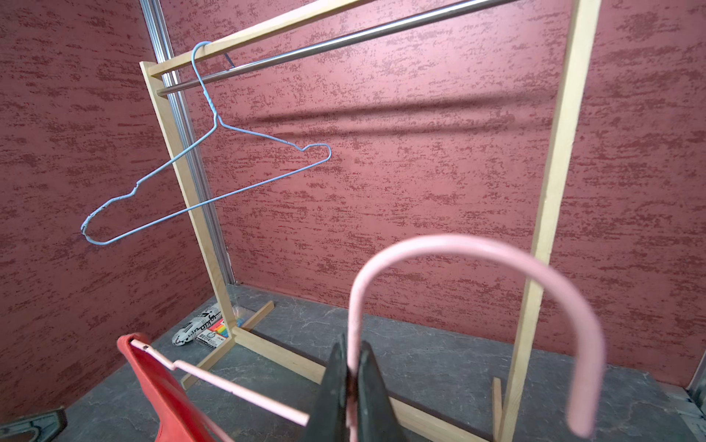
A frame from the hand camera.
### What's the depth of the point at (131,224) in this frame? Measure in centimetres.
65.8 centimetres

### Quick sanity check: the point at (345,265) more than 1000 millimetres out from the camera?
no

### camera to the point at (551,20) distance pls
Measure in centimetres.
37.7 centimetres

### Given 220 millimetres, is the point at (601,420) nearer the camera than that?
no

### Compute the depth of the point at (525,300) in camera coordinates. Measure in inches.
10.7 inches

